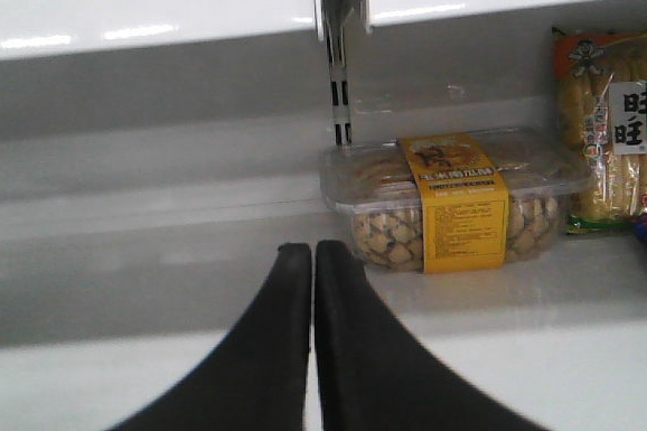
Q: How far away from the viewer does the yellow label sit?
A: 47.1 cm.
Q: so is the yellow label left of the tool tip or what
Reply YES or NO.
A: NO.
